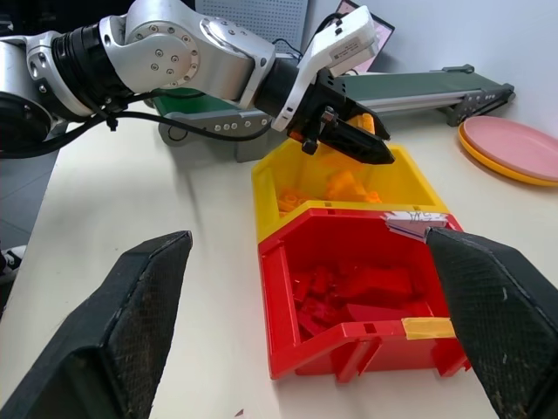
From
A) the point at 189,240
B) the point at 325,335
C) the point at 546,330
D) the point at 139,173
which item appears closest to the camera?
the point at 546,330

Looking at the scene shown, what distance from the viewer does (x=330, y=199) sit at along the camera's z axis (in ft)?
1.28

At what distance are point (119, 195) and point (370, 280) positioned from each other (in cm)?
28.1

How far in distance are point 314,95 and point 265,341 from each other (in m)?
0.21

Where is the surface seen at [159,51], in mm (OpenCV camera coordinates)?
(-86, -119, 257)

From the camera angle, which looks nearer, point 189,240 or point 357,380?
point 189,240

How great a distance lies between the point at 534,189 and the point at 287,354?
51.1 centimetres

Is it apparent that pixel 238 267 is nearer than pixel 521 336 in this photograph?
No

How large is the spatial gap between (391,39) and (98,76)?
928mm

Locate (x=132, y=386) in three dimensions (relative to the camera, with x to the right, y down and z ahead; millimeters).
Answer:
(-26, 33, 64)

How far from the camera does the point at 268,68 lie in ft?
0.93

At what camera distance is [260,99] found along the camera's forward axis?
29.6 centimetres

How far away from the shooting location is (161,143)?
467 mm

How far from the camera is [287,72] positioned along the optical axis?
11.33 inches

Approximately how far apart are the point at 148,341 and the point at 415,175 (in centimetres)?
34.1

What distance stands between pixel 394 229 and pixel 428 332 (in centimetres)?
10.7

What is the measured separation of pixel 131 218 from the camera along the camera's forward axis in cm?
36.2

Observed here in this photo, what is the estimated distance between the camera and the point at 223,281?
1.045 feet

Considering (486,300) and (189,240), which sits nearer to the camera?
(486,300)

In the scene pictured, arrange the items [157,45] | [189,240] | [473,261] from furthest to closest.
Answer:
1. [157,45]
2. [189,240]
3. [473,261]

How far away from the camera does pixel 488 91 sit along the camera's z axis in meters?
0.65

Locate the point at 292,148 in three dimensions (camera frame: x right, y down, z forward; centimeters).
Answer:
(2.0, -6.6, 37.4)

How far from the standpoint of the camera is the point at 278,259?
0.29 metres
